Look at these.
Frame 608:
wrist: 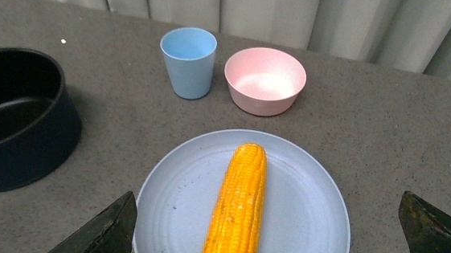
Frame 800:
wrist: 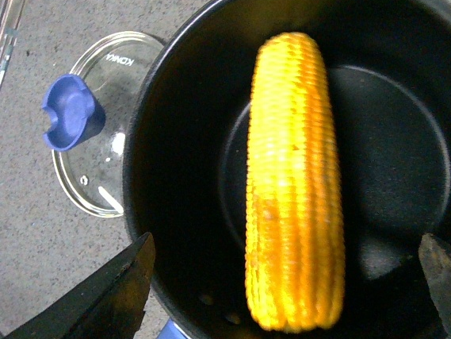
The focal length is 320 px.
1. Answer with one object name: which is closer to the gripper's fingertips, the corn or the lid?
corn
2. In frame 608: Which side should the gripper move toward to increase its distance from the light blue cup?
right
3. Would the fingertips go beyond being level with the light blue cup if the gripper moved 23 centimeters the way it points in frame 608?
No
